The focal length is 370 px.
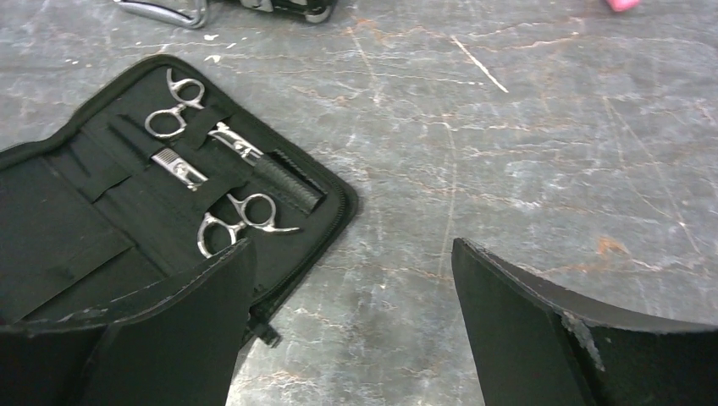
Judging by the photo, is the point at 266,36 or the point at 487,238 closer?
the point at 487,238

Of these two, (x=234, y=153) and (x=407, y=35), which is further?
(x=407, y=35)

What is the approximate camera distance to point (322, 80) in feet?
0.971

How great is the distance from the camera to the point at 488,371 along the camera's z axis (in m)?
0.109

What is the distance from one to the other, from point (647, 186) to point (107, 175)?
15.13 inches

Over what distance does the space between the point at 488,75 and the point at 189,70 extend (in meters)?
0.239

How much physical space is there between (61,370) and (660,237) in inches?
12.16

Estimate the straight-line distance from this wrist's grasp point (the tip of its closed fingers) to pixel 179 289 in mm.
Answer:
73

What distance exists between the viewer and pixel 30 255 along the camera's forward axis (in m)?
0.227

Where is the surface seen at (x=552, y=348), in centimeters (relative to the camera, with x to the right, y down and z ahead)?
(4.0, 2.9, 7.4)

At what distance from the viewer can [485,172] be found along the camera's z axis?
26.2cm

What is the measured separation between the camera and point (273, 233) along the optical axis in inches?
9.63

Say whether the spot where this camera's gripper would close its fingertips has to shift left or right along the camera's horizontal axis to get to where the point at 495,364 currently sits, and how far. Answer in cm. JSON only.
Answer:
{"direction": "right", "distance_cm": 4.1}

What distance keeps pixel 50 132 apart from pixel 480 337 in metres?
0.348

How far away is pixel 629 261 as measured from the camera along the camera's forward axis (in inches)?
9.30

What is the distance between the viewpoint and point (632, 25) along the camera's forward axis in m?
0.304

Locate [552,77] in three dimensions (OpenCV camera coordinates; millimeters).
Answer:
(155, -101, 288)

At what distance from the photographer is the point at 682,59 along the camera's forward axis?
0.950 ft

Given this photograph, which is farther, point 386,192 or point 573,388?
point 386,192

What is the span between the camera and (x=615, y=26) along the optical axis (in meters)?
0.304

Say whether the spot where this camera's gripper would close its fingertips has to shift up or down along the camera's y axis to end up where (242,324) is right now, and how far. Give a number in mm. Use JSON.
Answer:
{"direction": "down", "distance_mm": 26}

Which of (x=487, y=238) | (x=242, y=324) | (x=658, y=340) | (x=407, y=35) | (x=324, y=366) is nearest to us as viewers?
(x=658, y=340)

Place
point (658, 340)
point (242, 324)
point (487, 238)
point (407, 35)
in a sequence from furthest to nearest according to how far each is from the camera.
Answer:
point (407, 35), point (487, 238), point (242, 324), point (658, 340)

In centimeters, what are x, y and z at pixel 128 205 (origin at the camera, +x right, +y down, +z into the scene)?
(-16.1, 0.1, 25.6)

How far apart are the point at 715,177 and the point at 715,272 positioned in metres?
0.070

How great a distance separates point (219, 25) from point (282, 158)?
155 millimetres

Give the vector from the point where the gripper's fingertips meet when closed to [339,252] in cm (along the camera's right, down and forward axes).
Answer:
(-1.0, 1.5, 9.6)
